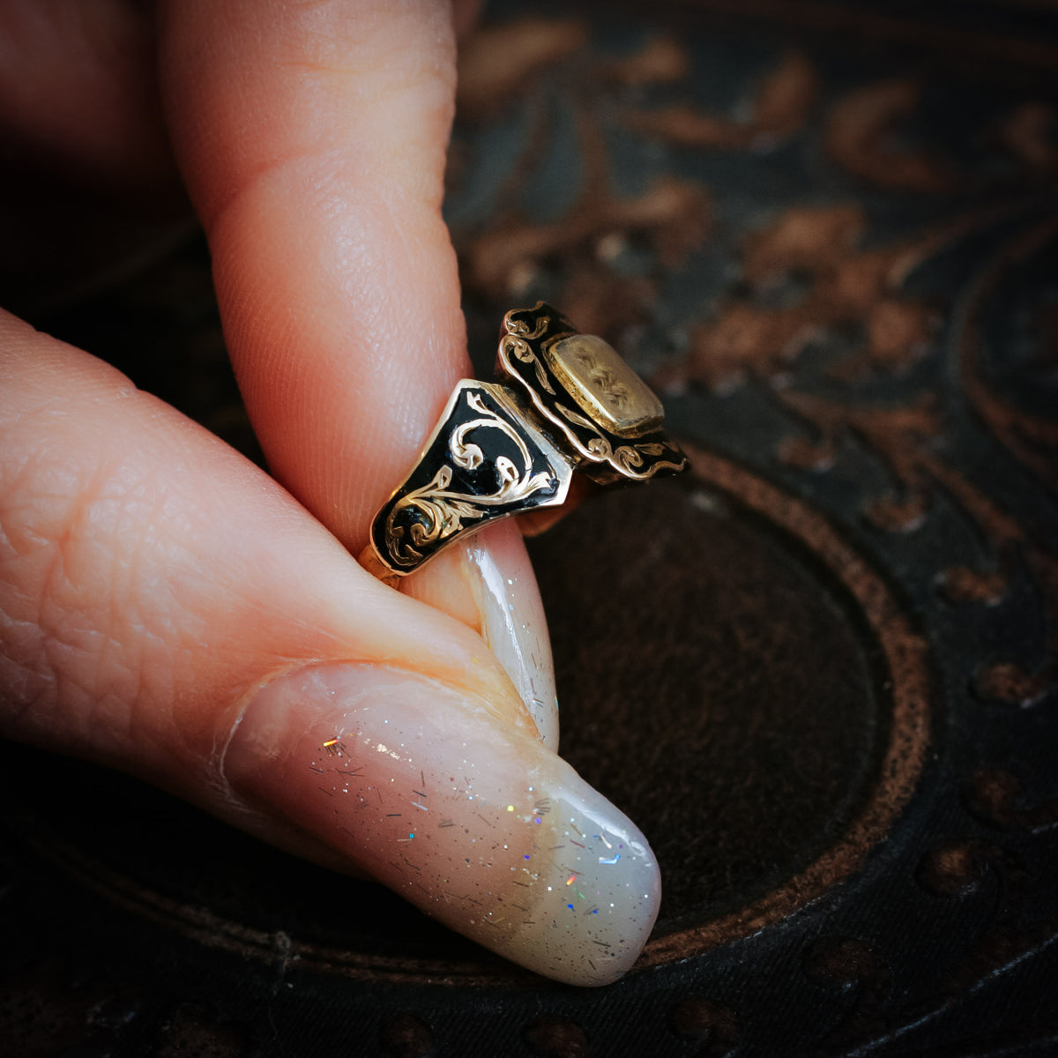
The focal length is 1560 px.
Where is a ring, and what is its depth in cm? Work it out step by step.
Pixel: (522, 441)
Opposite edges: (360, 555), (629, 368)
Size in the image = √((629 - 360)² + (555 - 368)²) = 328 px
Physical size ≈ 1.7 cm
Depth = focal length × physical size / size in the image = 1560 × 1.7 / 328 = 8.1 cm
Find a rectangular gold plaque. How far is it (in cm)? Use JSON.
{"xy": [604, 385], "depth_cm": 8.4}
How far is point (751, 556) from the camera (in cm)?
10.2
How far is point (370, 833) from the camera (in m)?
0.077
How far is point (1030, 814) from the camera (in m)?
0.087
